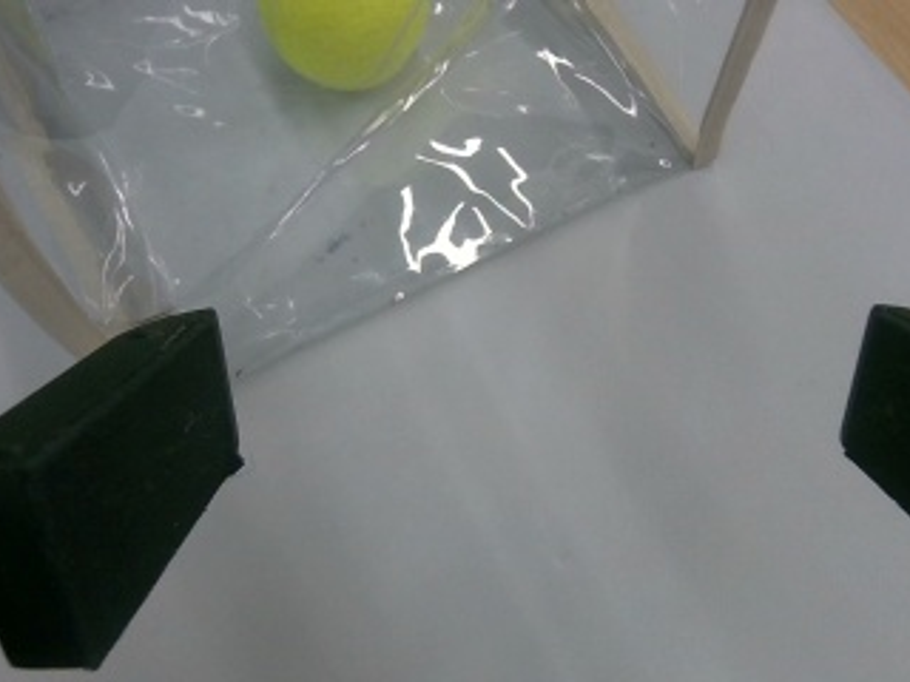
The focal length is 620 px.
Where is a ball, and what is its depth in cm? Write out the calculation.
Position in the image: (345, 35)
Endpoints: (274, 45), (416, 45)
Apparent size = 416 - 274 = 142 px
Physical size ~ 5.7 cm
Distance from the camera = focal length * physical size / apparent size = 620 * 5.7 / 142 = 24.9 cm
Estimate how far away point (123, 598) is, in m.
0.063
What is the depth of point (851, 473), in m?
0.231
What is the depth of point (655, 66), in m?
0.273
